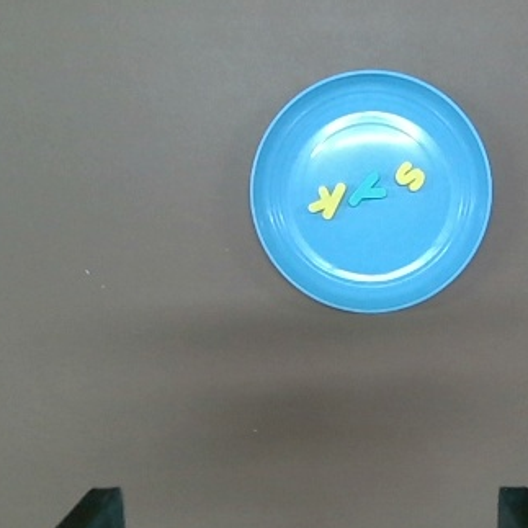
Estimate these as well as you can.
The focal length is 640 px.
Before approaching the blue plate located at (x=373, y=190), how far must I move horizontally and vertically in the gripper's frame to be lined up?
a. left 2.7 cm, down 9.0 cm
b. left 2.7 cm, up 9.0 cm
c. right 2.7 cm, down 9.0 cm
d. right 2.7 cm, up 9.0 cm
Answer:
d. right 2.7 cm, up 9.0 cm
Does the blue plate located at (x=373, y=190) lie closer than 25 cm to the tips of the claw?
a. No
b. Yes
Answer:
a. No
